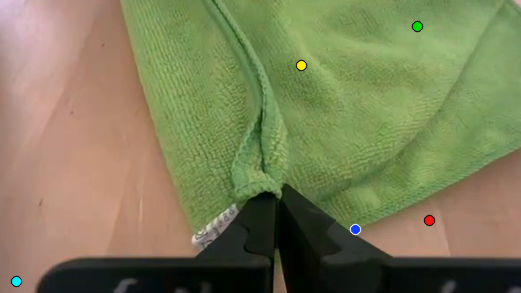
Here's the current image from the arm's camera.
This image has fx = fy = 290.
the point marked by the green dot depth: 16.5 centimeters.
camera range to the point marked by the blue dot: 11.9 centimeters.
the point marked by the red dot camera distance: 12.3 centimeters.
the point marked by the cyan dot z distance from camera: 10.2 centimeters.
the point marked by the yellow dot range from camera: 14.4 centimeters.
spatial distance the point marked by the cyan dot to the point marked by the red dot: 16.3 centimeters.
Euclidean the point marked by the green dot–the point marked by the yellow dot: 7.5 centimeters.
